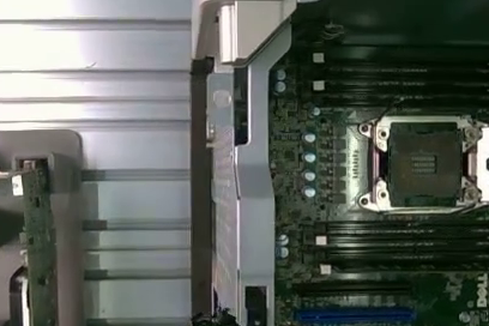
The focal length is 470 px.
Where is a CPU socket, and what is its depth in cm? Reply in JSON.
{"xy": [422, 156], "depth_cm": 36.3}
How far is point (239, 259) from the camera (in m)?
0.213
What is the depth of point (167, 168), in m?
0.378
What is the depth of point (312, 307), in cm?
36.6
